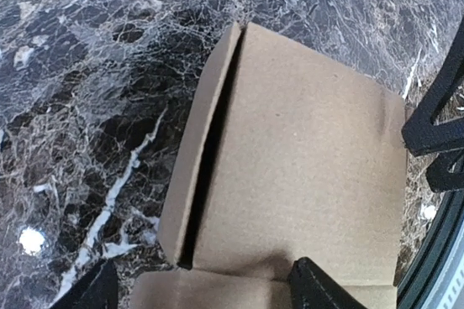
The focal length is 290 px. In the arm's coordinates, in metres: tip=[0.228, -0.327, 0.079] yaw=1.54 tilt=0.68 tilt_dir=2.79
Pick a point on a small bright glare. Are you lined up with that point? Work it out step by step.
Small bright glare: at (31, 238)
Where the gripper would land if it went straight down: (207, 275)
Offset right in the picture: about -0.087 m
Offset up in the picture: about -0.001 m
Picture right, in the arm's axes = (cos(yaw), sin(yaw)) = (cos(1.54), sin(1.54)) = (0.031, 1.000)
Picture up, in the arm's axes = (-sin(yaw), cos(yaw)) = (-1.000, 0.031)
Move = offset right * picture right + offset up * picture up = -0.087 * (0.031, 1.000) + (-0.001) * (-1.000, 0.031) = (-0.002, -0.087) m
Goal = tip + move = (0.228, -0.327) + (-0.002, -0.087) = (0.226, -0.414) m
Distance to move = sqrt((-0.002)^2 + (-0.087)^2) = 0.087 m
Lined up (within 0.02 m)? 0.087 >= 0.02, so no
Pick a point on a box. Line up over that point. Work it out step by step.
Box: at (288, 172)
Where the gripper would land if it went straight down: (207, 275)
Offset right in the picture: about 0.030 m
Offset up in the picture: about 0.037 m
Picture right, in the arm's axes = (cos(yaw), sin(yaw)) = (cos(1.54), sin(1.54)) = (0.031, 1.000)
Picture up, in the arm's axes = (-sin(yaw), cos(yaw)) = (-1.000, 0.031)
Move = offset right * picture right + offset up * picture up = 0.030 * (0.031, 1.000) + 0.037 * (-1.000, 0.031) = (-0.036, 0.031) m
Goal = tip + move = (0.228, -0.327) + (-0.036, 0.031) = (0.192, -0.296) m
Distance to move = sqrt((-0.036)^2 + 0.031^2) = 0.048 m
Lined up before the move (within 0.02 m)? 0.048 >= 0.02, so no
